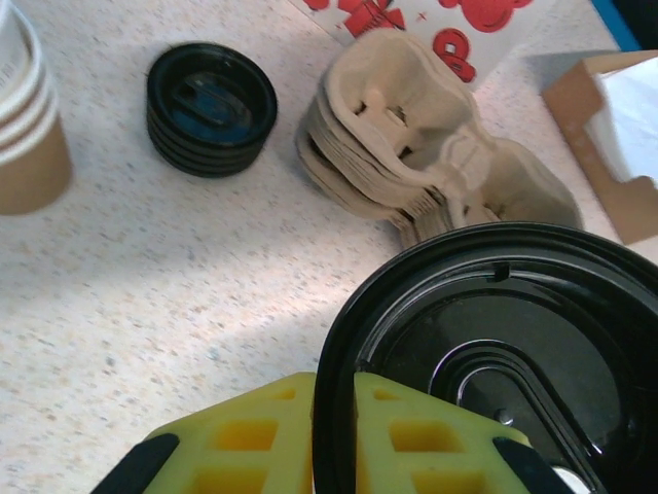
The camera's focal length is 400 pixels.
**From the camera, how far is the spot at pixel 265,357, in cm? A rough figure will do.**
Approx. 28 centimeters.

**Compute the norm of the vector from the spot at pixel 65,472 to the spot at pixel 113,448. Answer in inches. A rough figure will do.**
Approx. 1 inch.

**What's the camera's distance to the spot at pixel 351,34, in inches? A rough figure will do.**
Approx. 15 inches.

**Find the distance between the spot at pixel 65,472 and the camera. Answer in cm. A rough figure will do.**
Approx. 23 centimeters.

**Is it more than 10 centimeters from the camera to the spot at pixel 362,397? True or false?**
False.

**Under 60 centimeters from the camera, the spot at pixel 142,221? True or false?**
True.

